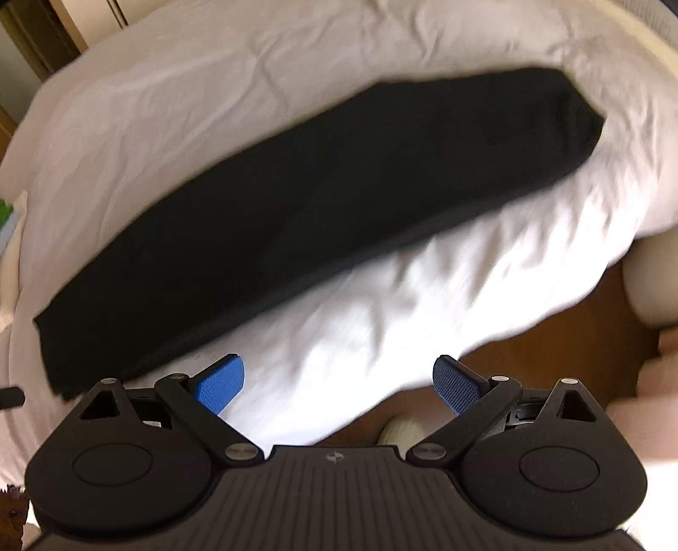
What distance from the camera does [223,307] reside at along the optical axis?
284mm

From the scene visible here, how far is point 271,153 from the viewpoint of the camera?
0.346m

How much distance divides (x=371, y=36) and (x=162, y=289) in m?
0.586

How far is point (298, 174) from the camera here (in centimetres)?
33.3

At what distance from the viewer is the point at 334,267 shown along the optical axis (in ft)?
0.953

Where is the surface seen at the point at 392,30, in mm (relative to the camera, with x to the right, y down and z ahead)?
(105, -522, 471)

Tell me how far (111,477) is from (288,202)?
30.8 cm

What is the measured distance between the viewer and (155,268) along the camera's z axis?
307 millimetres

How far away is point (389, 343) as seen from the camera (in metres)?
0.283

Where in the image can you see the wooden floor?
(551, 339)

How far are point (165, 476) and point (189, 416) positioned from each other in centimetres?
2.3

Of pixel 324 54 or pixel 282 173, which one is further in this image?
pixel 324 54

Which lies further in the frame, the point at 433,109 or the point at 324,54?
the point at 324,54

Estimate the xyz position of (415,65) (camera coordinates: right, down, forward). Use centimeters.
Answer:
(13.4, -40.1, 44.8)

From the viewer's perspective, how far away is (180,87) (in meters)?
0.463

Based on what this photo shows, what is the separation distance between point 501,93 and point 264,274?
1.436 feet

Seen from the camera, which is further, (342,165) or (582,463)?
(342,165)

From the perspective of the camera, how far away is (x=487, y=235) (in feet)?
1.009
